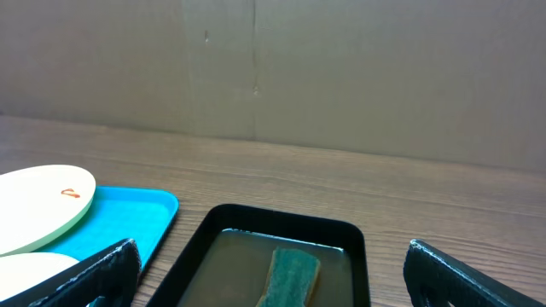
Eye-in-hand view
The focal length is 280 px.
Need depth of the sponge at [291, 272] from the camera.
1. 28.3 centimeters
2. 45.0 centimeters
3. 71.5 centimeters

1.

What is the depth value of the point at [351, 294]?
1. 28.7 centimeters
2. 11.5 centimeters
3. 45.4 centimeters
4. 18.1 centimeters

1.

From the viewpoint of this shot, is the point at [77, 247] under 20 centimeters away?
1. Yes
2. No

2.

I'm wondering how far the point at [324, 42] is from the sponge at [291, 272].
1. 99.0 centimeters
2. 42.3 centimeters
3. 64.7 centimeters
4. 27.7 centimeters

2.

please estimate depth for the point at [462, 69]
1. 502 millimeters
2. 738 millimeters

1.

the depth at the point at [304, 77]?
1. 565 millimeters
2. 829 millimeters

1.

